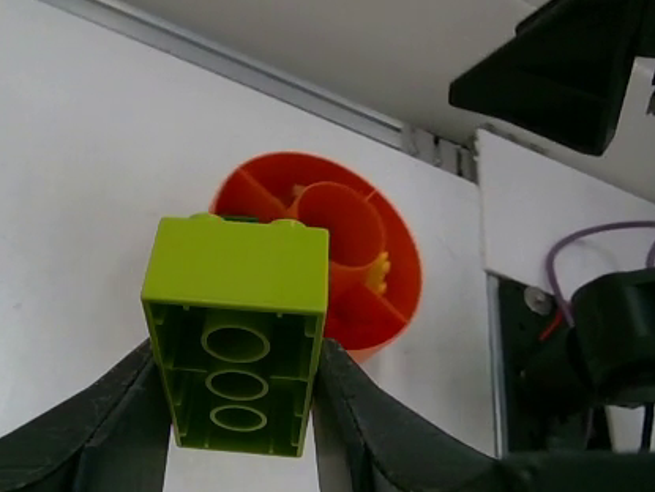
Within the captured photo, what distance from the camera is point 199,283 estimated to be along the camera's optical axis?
0.335ft

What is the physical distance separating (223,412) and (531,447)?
16.74 inches

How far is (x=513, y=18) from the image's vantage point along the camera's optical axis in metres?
0.624

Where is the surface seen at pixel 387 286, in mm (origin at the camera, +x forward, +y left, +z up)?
(442, -41, -29)

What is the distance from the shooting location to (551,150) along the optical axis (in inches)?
29.21

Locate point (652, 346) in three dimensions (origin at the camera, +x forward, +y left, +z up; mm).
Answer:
(423, -212, -66)

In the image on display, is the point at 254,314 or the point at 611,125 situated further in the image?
the point at 611,125

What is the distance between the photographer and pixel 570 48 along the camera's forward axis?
0.879ft

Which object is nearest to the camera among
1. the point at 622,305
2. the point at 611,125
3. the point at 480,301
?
the point at 611,125

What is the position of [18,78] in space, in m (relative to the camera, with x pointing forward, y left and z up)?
(0.473, 0.245, 0.133)

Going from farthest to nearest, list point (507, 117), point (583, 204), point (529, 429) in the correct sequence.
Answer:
point (583, 204) → point (529, 429) → point (507, 117)

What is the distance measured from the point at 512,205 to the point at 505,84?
15.26 inches

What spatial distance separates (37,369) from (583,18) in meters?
0.343

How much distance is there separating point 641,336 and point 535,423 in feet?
0.430

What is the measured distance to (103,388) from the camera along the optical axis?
0.103 meters

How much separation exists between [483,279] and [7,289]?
41.1 centimetres

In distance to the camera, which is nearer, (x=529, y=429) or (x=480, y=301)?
(x=529, y=429)

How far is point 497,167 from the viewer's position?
68.8 cm

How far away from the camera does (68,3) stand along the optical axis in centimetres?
55.7

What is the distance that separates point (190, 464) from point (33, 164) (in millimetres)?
245

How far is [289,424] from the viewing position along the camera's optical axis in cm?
14.9

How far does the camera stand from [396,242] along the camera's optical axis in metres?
0.448

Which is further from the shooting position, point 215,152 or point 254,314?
point 215,152
